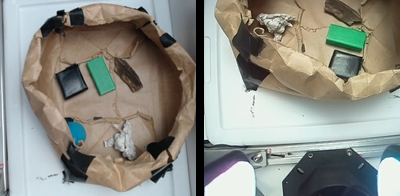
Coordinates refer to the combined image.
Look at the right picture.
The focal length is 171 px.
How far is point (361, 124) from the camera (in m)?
0.284
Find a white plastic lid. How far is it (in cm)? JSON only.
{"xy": [323, 116], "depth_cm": 28.5}
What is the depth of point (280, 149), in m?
0.282
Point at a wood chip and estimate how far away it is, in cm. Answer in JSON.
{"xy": [342, 11], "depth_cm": 27.6}
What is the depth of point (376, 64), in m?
0.278
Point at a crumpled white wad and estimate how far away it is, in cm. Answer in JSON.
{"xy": [275, 22], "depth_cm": 26.5}
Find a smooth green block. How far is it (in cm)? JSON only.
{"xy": [346, 37], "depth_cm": 27.1}
